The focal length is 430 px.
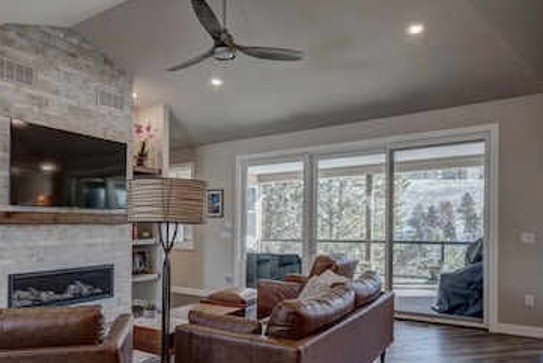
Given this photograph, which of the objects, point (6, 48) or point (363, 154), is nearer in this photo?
point (6, 48)

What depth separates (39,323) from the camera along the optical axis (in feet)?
6.52

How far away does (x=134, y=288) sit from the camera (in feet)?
20.5

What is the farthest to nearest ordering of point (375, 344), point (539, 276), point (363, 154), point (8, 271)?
point (363, 154)
point (539, 276)
point (8, 271)
point (375, 344)

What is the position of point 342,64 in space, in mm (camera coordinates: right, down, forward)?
(779, -1304, 5218)

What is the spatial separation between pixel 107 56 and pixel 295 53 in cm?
293

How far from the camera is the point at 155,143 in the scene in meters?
6.47

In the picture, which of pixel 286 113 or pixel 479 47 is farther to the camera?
pixel 286 113

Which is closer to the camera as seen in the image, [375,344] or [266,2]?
[375,344]

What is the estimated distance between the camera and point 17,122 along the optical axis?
444 centimetres

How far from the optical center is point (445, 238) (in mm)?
5789

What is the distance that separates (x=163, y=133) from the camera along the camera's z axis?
6484 millimetres

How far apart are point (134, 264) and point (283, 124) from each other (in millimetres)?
3063

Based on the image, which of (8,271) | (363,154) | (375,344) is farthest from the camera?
(363,154)

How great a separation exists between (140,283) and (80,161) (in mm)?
2201

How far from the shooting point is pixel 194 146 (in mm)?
7917

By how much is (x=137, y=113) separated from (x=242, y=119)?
163 centimetres

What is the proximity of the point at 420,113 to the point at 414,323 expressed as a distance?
2714 mm

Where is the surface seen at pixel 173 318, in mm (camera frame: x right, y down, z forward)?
(-893, 1246, 3739)

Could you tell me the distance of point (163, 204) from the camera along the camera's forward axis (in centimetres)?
217

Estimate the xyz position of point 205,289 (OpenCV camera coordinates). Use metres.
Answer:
(-1.20, 1.95, 7.48)

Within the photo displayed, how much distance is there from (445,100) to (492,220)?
5.11ft

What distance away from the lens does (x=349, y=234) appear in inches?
252
